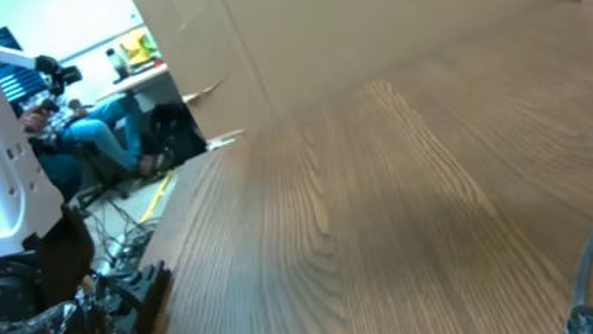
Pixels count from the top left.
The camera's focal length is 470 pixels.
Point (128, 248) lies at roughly 287 centimeters from the camera.
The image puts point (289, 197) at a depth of 63 centimeters.
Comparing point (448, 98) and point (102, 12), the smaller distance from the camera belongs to point (448, 98).
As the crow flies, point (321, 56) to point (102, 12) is 344 centimeters.
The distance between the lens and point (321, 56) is 91 centimeters.
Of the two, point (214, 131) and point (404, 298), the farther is point (214, 131).
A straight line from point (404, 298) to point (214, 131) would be 65 centimeters long.
